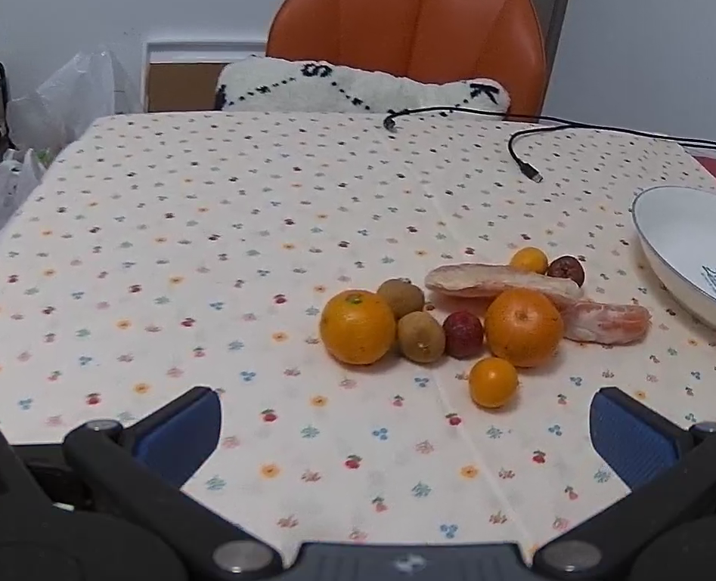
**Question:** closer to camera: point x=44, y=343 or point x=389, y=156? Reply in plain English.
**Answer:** I'd say point x=44, y=343.

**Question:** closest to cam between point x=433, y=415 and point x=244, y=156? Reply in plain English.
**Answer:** The closer one is point x=433, y=415.

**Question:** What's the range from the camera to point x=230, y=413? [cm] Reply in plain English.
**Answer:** It's 26.3 cm away.

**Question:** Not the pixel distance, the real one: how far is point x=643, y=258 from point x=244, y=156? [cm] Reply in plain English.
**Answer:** approx 35.2 cm

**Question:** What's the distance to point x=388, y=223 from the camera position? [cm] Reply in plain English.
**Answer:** That's 41.5 cm.

